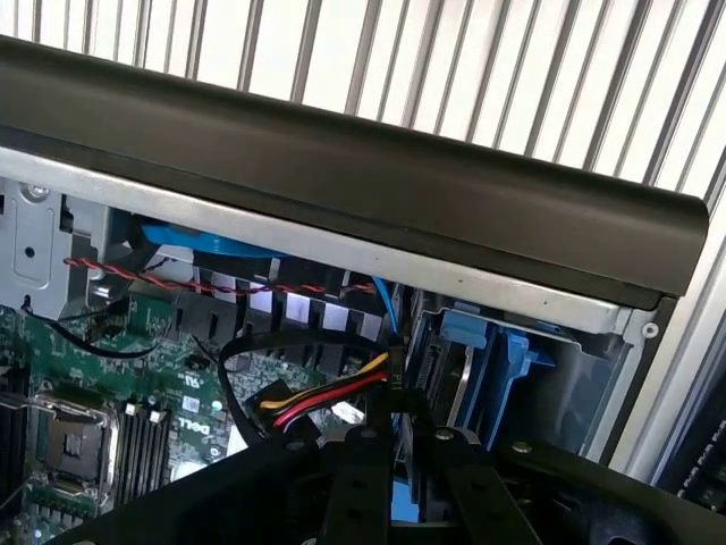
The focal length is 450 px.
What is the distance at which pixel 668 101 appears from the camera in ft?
0.926

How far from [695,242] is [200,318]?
226 mm

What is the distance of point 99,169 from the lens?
15.9 centimetres

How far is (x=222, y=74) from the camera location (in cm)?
31.6

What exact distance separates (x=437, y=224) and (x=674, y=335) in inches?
10.43

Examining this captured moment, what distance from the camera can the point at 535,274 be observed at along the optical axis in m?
0.143

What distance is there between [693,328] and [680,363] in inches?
1.06

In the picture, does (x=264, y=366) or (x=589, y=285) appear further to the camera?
(x=264, y=366)

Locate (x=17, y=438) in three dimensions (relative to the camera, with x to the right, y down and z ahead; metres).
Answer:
(-0.296, 0.139, 0.379)

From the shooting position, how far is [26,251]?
0.249 metres

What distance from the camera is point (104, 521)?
0.238 feet

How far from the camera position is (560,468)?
0.094m

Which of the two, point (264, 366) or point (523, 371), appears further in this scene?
point (264, 366)

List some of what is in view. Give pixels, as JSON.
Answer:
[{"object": "disk", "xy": [396, 506]}]

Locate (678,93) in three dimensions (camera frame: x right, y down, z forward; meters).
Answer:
(0.201, -0.117, 0.281)

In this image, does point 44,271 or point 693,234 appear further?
point 44,271

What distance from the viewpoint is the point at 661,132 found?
0.286 m

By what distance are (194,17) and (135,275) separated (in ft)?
0.759
